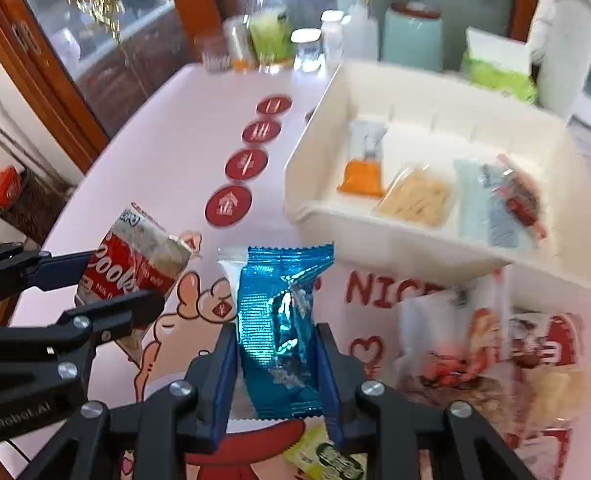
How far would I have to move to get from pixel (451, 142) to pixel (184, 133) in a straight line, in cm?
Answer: The 3D distance between pixel (451, 142) and pixel (184, 133) comes to 39.2 cm.
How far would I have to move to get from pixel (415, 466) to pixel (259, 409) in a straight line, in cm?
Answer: The 3D distance between pixel (415, 466) and pixel (259, 409) comes to 6.6 cm.
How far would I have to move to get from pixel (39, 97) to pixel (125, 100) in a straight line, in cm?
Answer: The 3D distance between pixel (39, 97) and pixel (125, 100) comes to 35.5 cm.
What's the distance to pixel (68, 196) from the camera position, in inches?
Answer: Pixel (68, 196) lies at roughly 44.2 in from the camera.
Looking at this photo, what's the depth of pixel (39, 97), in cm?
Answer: Seen from the camera, pixel (39, 97) lies at a depth of 69.1 cm.
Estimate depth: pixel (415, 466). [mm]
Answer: Pixel (415, 466) appears at a camera distance of 46 mm.
